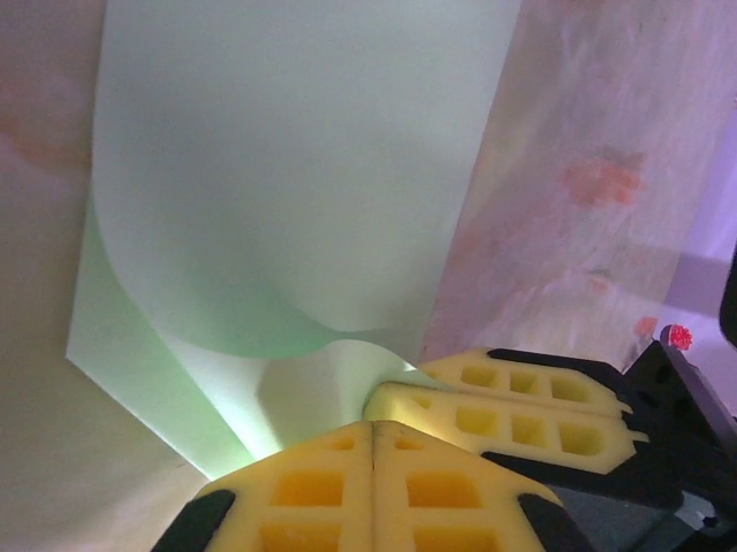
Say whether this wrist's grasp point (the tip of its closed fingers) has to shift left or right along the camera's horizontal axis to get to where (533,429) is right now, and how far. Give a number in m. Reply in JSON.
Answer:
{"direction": "right", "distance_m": 0.040}

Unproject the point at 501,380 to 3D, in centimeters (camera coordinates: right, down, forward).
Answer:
(3.7, 2.9, 12.6)

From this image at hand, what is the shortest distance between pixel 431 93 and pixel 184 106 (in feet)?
0.213

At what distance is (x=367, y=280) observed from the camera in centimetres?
11.6

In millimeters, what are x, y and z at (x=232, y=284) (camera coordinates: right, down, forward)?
(-26, 2, 87)

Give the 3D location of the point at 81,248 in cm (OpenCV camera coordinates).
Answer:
(-4.2, -0.4, 6.6)

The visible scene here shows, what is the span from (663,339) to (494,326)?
1.673 ft

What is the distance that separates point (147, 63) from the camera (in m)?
0.066

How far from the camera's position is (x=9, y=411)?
0.065m

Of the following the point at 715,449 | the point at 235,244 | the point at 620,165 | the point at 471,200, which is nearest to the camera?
the point at 235,244

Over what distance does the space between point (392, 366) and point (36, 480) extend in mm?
82

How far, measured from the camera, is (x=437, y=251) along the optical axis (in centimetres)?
13.6

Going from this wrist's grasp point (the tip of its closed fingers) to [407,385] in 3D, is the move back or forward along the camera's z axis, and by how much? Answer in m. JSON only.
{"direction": "forward", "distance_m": 0.027}

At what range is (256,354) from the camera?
0.096 meters

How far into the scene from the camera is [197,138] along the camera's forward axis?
7.4 centimetres

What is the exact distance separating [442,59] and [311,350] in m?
0.079

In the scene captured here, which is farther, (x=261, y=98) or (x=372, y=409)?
(x=372, y=409)

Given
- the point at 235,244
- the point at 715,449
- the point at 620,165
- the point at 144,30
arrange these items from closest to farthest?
the point at 144,30, the point at 235,244, the point at 715,449, the point at 620,165

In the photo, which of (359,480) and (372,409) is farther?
(372,409)

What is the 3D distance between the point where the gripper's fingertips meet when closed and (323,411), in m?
0.024

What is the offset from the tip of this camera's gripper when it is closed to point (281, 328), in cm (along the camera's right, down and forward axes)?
(-2.0, -1.8, 0.4)

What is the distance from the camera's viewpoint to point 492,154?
14.4cm

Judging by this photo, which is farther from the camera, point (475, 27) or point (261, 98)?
point (475, 27)

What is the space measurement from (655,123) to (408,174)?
0.243m

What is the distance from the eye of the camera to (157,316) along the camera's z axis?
7.8 cm

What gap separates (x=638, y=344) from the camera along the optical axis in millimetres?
471

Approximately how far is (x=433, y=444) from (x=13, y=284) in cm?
6.9
